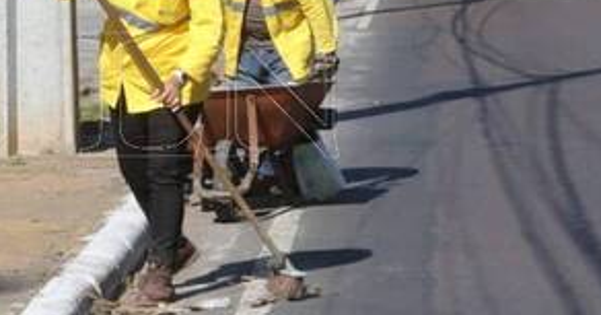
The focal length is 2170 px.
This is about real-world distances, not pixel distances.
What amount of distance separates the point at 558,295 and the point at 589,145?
513 centimetres

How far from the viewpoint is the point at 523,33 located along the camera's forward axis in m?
24.5

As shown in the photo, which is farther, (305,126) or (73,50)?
(73,50)

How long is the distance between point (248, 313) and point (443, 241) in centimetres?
195

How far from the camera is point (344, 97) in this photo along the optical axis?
60.6 ft

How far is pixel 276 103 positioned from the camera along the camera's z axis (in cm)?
1184

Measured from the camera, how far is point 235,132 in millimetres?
11856

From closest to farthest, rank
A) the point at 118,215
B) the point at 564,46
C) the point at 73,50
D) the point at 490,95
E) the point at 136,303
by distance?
the point at 136,303 → the point at 118,215 → the point at 73,50 → the point at 490,95 → the point at 564,46

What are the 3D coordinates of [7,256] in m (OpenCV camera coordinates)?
(-1.41, 0.48, 10.44)

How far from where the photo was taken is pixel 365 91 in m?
18.9

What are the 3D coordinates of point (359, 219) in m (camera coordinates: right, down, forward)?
(0.32, 0.33, 11.79)

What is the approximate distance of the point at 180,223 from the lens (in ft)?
31.1

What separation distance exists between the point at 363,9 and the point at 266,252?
2032cm

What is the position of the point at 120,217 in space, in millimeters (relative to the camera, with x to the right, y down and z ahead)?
(-935, 310, 11275)

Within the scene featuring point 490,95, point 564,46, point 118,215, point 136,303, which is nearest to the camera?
point 136,303

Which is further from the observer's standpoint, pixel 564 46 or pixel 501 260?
pixel 564 46

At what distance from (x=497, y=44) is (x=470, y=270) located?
13.5 metres

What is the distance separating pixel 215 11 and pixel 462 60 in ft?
41.1

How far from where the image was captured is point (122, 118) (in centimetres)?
939

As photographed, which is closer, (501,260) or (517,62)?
(501,260)

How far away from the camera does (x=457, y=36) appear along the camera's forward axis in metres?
24.8

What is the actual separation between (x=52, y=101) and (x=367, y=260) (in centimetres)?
431

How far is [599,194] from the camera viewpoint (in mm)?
12320
